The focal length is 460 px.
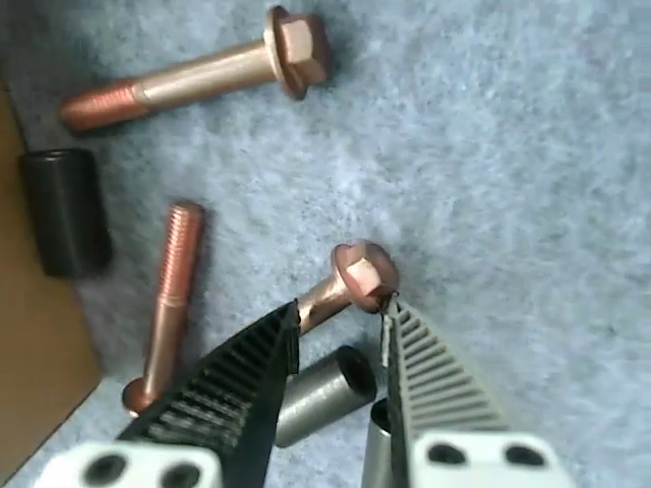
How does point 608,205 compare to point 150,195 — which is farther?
point 150,195

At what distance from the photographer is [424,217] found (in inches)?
4.84

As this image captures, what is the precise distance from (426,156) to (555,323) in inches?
2.31

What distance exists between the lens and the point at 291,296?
0.454 ft

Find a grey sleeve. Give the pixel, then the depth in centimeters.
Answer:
(327, 394), 13.4 centimeters

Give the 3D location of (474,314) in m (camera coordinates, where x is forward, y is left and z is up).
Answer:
(0.130, -0.042, -0.020)

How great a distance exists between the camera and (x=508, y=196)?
4.62 inches

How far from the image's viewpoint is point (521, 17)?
103 mm

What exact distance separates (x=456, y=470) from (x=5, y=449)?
114 millimetres

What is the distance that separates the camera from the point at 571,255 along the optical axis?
119 mm

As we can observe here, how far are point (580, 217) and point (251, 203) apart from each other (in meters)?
0.086

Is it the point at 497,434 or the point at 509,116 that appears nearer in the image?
the point at 497,434

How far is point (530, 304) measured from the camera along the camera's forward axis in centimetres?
12.6

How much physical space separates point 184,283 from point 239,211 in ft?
0.091

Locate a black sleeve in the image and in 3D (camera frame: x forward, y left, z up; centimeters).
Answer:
(66, 211), at (12.7, 7.1, 0.9)

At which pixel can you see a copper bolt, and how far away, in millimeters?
(345, 286), 121 millimeters

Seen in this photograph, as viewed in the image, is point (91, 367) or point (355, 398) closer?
point (355, 398)

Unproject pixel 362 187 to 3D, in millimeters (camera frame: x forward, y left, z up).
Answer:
(123, -10, 15)

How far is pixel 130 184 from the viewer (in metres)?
0.135

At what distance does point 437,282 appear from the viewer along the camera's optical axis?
129 mm
